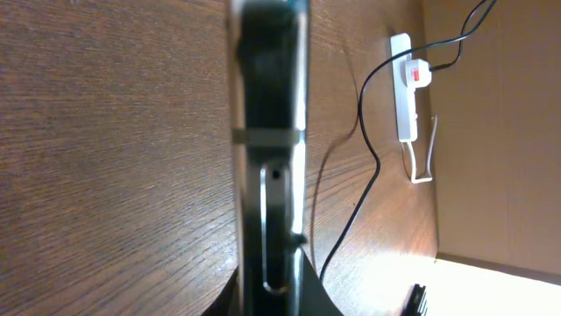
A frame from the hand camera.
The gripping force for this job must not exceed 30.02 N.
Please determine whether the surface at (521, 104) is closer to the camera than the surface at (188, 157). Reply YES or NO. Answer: NO
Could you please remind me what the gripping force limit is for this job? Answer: The gripping force limit for this job is 30.02 N.
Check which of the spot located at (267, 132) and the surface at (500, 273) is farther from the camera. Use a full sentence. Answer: Of the spot located at (267, 132) and the surface at (500, 273), the camera is farther from the surface at (500, 273).
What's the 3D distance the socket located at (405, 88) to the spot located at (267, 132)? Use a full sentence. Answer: The 3D distance between the socket located at (405, 88) and the spot located at (267, 132) comes to 55.0 centimeters.
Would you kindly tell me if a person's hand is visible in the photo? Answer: No, there isn't a person's hand visible in the photo.
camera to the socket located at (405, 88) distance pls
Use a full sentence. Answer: In this image, the depth of the socket located at (405, 88) is roughly 53.6 centimeters.
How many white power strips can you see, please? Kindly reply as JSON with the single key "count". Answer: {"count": 1}
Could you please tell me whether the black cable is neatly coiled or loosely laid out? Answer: Loosely laid out
